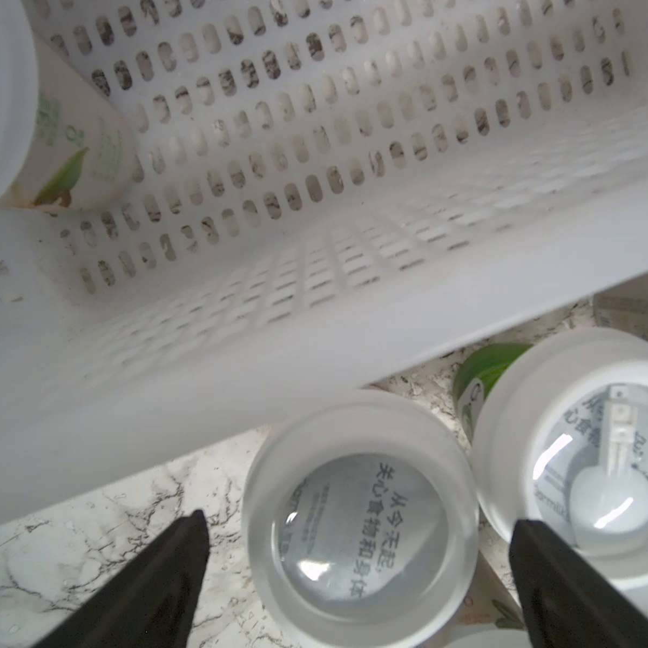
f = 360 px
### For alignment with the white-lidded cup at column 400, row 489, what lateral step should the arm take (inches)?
It comes to 0.5 in to the right.

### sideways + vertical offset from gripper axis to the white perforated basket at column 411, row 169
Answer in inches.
Move the gripper 0.9 in to the right and 3.0 in up.

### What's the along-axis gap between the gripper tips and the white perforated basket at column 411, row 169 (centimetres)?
Still 10.6 cm.

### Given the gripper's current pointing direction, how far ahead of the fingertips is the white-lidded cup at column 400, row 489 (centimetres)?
It's 0.7 cm.

